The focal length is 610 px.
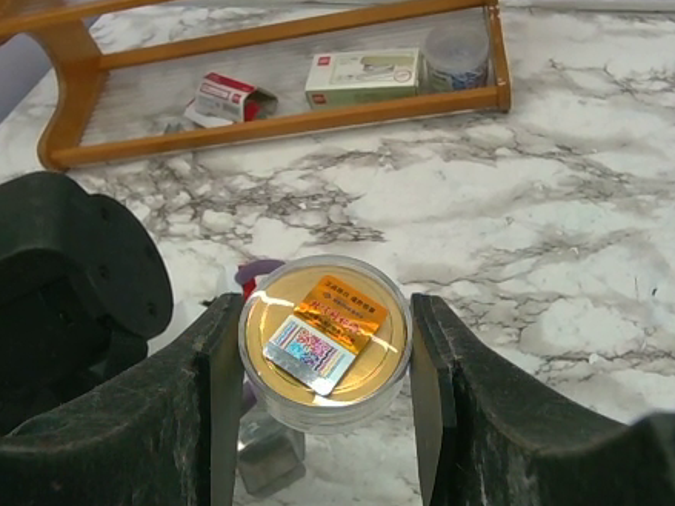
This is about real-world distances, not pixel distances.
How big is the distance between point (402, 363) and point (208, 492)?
0.159ft

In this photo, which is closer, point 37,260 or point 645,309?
point 37,260

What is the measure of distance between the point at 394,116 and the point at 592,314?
0.260 metres

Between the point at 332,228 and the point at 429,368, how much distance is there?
421mm

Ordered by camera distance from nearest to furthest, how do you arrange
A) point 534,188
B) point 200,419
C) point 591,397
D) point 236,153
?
point 200,419, point 591,397, point 534,188, point 236,153

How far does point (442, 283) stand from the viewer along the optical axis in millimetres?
472

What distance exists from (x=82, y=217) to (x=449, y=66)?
0.428m

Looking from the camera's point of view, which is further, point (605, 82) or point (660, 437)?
point (605, 82)

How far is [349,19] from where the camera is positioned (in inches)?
26.77

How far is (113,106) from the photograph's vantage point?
0.723 metres

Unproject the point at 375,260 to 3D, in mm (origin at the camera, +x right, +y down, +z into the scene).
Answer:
(32, 6, 501)

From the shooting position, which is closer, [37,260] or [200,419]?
[200,419]

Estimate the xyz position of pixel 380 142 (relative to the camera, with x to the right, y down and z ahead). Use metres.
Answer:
(0.042, -0.107, 0.580)

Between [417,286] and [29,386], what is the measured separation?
1.023 feet

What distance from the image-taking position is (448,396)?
99 mm

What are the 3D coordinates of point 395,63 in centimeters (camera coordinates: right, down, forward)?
(5.7, -18.3, 57.9)

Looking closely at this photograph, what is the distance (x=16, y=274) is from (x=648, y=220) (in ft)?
1.429

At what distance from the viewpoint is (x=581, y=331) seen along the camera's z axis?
16.59 inches

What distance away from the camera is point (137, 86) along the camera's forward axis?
73.4 cm

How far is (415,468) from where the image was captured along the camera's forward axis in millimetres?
397

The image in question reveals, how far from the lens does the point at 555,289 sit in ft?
1.458

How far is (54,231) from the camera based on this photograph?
0.611ft

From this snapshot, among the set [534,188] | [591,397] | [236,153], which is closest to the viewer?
[591,397]
